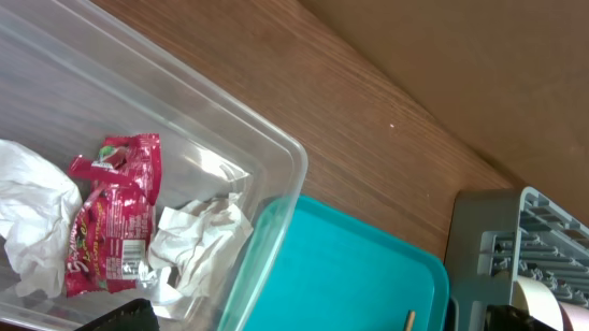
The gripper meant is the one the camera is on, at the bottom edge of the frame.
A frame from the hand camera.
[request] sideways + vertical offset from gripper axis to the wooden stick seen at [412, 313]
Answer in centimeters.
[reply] right by 11.9 cm and down by 27.6 cm
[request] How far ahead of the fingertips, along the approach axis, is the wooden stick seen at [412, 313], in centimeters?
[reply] 27.9 cm
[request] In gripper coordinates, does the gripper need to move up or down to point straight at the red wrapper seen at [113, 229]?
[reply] down
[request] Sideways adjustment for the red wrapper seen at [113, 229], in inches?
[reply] left by 6.8 in
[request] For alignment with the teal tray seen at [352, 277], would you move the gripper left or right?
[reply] right
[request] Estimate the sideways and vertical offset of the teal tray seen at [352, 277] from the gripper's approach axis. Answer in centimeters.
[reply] right by 3.5 cm and down by 20.7 cm
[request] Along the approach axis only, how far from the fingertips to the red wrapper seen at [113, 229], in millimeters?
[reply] 173 mm
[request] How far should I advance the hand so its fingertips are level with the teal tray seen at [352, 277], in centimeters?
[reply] 26.8 cm
